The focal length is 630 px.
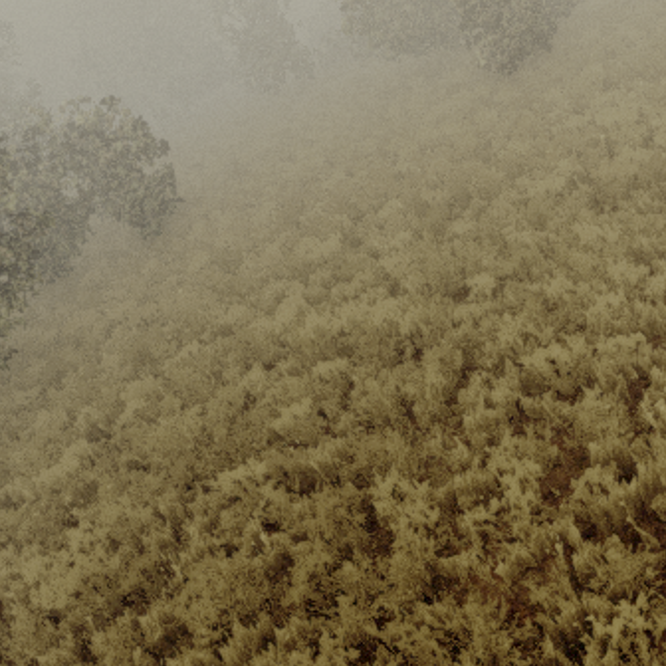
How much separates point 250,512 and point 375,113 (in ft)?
52.0

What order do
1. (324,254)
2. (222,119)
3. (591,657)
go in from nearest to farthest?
1. (591,657)
2. (324,254)
3. (222,119)

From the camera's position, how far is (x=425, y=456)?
6.17m

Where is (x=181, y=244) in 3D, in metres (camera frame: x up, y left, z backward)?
(2.28, 3.76, -15.79)

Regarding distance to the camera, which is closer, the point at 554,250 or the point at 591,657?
the point at 591,657

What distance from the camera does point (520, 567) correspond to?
515 cm

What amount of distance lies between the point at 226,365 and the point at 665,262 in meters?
6.25

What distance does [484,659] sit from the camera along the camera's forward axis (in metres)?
4.45

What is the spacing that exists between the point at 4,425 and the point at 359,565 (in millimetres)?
8117

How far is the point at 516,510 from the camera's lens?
513 centimetres

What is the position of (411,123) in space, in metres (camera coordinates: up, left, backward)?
(5.74, -2.13, -16.62)

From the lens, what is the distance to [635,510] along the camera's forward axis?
5033mm

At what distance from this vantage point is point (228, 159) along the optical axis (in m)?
24.1

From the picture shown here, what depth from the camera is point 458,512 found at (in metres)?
5.89

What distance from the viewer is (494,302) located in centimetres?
788

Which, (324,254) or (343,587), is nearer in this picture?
(343,587)

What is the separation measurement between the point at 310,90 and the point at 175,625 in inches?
1091

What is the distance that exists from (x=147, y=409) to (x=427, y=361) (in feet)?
15.3

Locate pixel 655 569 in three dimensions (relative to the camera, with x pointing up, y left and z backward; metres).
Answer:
(-1.64, -2.28, -4.64)

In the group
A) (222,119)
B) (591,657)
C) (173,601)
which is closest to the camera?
(591,657)

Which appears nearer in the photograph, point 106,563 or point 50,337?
point 106,563

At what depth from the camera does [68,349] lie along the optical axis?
13.5 meters
